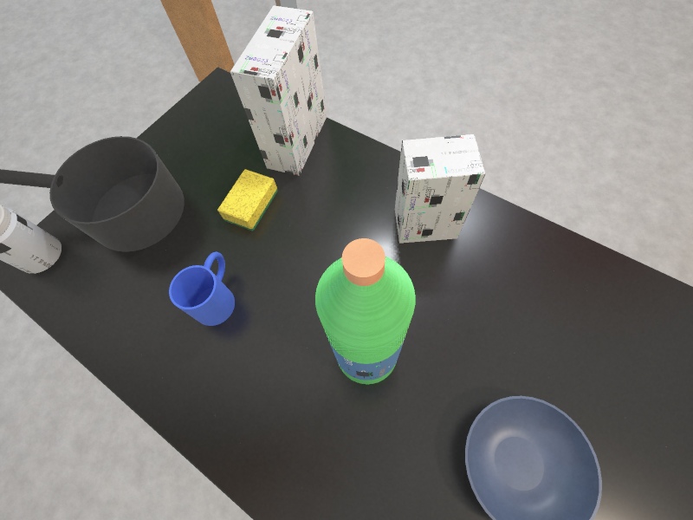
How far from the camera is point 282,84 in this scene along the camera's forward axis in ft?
1.732

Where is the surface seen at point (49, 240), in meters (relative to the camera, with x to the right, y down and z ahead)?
(-0.488, -0.032, 0.613)

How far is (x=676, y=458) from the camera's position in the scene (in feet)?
1.505

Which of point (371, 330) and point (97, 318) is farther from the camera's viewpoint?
point (97, 318)

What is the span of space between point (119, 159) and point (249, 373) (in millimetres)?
447

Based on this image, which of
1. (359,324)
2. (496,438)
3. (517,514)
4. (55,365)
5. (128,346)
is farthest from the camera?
(55,365)

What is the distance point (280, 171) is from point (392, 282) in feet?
1.531

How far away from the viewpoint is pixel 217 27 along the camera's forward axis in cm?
178.6

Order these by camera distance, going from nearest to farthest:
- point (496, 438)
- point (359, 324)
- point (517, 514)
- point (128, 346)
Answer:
point (359, 324) → point (517, 514) → point (496, 438) → point (128, 346)

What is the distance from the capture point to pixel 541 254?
587mm

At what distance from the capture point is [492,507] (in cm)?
42.8

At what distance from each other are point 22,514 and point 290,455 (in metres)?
1.476

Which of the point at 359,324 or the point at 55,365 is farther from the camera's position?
the point at 55,365

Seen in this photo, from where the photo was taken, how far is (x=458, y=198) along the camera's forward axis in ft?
1.650

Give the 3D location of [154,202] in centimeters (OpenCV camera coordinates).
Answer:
(-30.1, -9.0, 58.4)

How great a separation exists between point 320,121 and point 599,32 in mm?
2415

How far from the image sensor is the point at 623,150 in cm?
182.9

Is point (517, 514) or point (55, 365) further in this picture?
point (55, 365)

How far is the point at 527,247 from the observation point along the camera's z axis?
23.39 inches

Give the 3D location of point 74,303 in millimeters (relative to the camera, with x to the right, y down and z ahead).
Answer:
(-435, 70, 596)

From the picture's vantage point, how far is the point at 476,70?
213.1 cm

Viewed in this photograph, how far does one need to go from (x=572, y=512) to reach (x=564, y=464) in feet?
0.165

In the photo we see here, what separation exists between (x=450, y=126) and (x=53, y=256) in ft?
6.003
